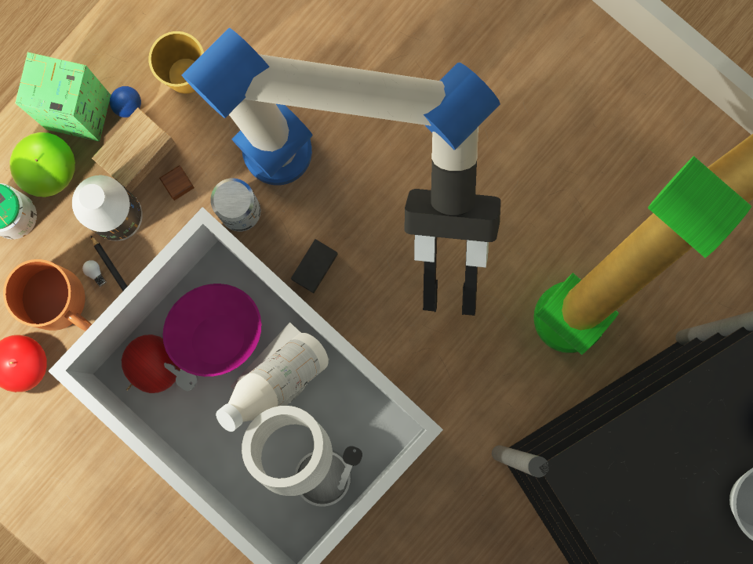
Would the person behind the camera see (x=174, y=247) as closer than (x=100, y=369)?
Yes

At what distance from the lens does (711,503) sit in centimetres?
182.7

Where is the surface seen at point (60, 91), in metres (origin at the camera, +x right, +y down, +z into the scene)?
(-0.370, -0.224, 2.233)

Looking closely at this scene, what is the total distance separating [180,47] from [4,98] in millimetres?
917

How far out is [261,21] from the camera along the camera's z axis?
2.451 meters

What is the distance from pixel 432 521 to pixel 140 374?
0.412m

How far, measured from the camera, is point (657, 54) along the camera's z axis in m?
2.443

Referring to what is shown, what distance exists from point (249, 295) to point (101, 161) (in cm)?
25.2

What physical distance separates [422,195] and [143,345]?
0.405 metres

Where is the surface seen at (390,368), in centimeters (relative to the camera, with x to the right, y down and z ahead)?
(1.7, 11.0, 242.1)

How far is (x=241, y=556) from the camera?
2405 millimetres

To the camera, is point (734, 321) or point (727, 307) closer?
point (734, 321)

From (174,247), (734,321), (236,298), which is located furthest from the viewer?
(236,298)

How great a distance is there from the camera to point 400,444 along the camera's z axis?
7.911 feet

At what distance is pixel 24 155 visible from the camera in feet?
7.765

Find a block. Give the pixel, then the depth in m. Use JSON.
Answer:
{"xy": [176, 182], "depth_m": 2.406}

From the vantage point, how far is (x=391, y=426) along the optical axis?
241.3 cm

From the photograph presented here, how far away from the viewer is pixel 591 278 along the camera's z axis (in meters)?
2.161
